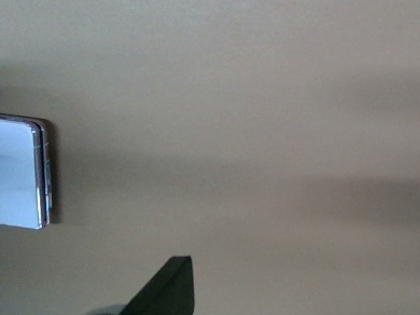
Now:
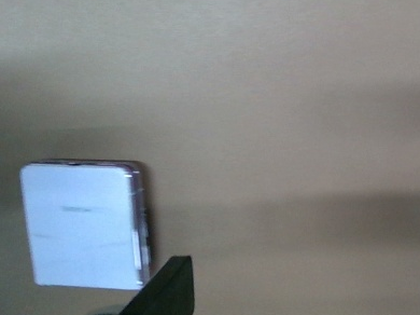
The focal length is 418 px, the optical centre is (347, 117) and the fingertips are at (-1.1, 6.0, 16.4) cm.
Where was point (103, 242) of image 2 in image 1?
[8, 186]
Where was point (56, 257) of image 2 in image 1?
out of view
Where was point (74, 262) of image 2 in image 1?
out of view
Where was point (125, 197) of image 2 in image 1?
[30, 150]
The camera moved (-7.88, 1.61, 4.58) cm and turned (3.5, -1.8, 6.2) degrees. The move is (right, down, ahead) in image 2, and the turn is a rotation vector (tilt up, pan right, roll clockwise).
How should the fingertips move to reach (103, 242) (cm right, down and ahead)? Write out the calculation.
Match in image 1: (8, 186)
Lens distortion: small
Without the rotation = (8, 186) rotated by (-3.5, 1.8, -6.2) degrees = (35, 246)
Shift in x = 35 - 103 = -68 px
Pixels from centre = 35 - 347 = -312 px
Depth = (focal length · move right - pixels from centre · move ahead) / shift = (418 · (-7.88) - (-312) · 4.58) / (-68) = (-3293.84 - (-1428.96)) / (-68) = -1864.88 / (-68) = 27.4 cm
Right of the camera = (x - centre x) · depth / focal length = (103 - 347) · 27.4 / 418 = -16.0 cm
Down from the camera = (y - centre y) · depth / focal length = (242 - 117) · 27.4 / 418 = 8.2 cm
Offset = (right, down, depth) - fingertips = (-16.0, 8.2, 27.4) - (-1.1, 6.0, 16.4) = (-14.9, 2.2, 11.0) cm
If I closed now, would that point be between the fingertips? no
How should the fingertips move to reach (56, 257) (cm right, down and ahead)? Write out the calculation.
Match in image 1: out of view, so can't triangulate
Depth by eye ≈ 27.2 cm
Right of the camera ≈ -19.2 cm
Down from the camera ≈ 9.2 cm
Offset = (right, down, depth) - fingertips = (-19.2, 9.2, 27.2) - (-1.1, 6.0, 16.4) = (-18.1, 3.2, 10.8) cm
If I closed now, would that point be between the fingertips? no
